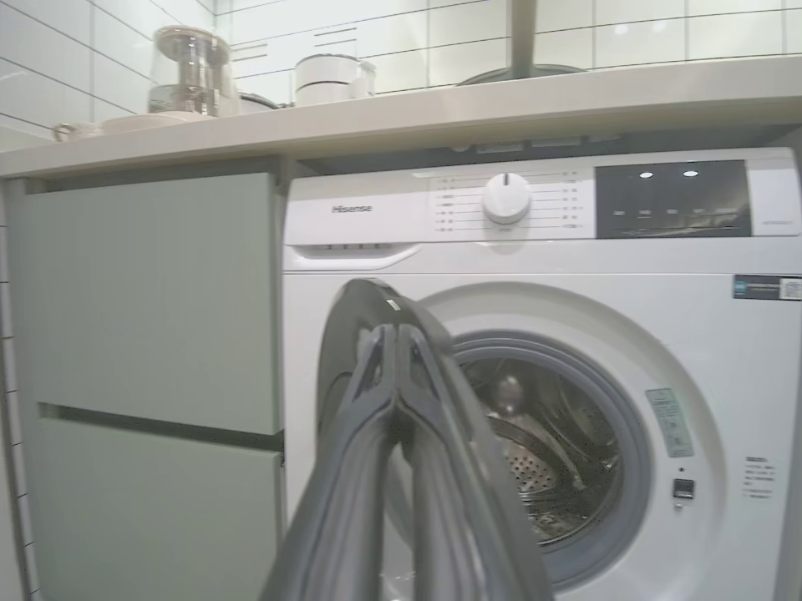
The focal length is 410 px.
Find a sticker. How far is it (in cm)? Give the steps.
Location: (662, 397)
Endpoints: (659, 389), (684, 456)
Apparent size = √((684 - 659)² + (456 - 389)²) = 72 px
Real size ≈ 8.0 cm
Depth = focal length · real size / apparent size = 410 · 8.0 / 72 = 45.6 cm
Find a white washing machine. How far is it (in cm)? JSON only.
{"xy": [601, 268], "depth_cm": 43.9}
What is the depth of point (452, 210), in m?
0.483
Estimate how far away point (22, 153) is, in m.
0.632
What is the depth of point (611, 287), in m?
0.436
